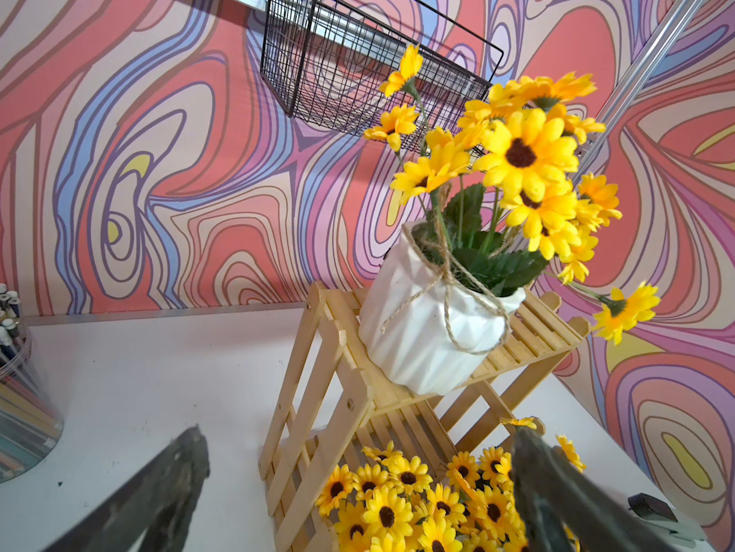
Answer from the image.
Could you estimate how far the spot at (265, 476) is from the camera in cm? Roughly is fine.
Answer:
The spot at (265, 476) appears at a camera distance of 38 centimetres.
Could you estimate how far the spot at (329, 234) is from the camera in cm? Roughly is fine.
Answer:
The spot at (329, 234) appears at a camera distance of 62 centimetres.
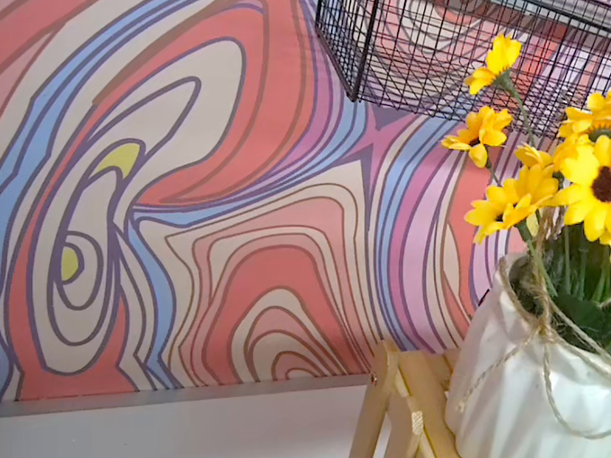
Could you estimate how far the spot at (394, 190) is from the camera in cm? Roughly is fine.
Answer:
The spot at (394, 190) appears at a camera distance of 63 centimetres.
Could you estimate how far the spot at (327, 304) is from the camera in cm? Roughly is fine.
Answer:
The spot at (327, 304) appears at a camera distance of 68 centimetres.
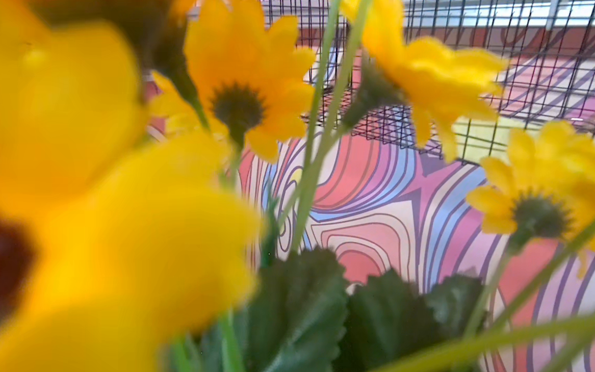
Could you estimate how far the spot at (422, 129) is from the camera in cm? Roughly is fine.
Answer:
The spot at (422, 129) appears at a camera distance of 12 centimetres.
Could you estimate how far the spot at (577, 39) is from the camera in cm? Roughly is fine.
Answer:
The spot at (577, 39) appears at a camera distance of 30 centimetres.
